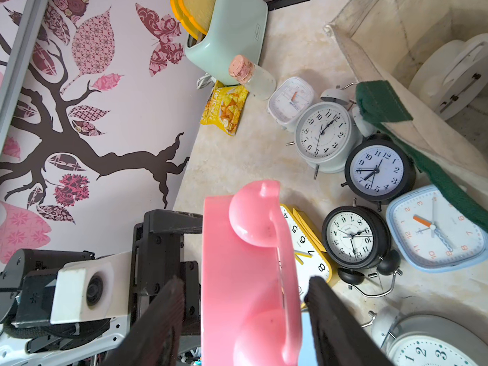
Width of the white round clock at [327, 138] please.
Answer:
108 mm.
